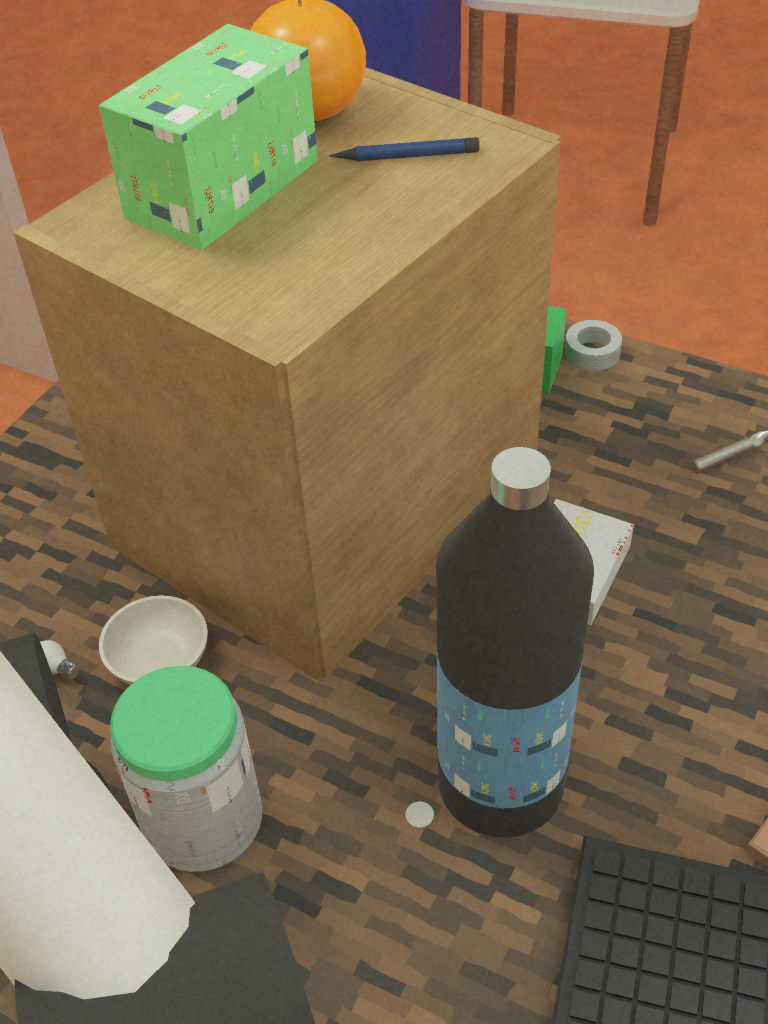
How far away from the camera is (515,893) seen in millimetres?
797

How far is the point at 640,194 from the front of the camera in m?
2.64

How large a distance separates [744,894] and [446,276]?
438 mm

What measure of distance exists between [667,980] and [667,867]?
0.07 metres

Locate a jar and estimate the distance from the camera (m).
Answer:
(187, 767), 0.722 m

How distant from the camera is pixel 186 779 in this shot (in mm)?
733

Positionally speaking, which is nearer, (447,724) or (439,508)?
(447,724)

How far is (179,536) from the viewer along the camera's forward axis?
915 mm

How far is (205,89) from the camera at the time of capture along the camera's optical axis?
741 millimetres

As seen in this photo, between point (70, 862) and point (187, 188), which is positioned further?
point (187, 188)

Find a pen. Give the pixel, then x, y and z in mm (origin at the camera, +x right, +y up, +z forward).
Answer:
(411, 149), at (19, 245, 824)

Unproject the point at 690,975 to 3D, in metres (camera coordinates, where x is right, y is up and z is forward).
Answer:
(0.186, -0.281, 0.739)

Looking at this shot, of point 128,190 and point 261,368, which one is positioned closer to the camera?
point 261,368

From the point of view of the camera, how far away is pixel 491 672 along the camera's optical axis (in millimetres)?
686

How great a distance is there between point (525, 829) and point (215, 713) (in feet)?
0.76

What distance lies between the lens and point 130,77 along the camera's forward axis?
3080 millimetres

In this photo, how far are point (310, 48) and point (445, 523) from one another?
36.8cm

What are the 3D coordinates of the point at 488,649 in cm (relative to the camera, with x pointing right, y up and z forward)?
(5.8, -7.6, 67.2)

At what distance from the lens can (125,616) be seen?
36.97 inches
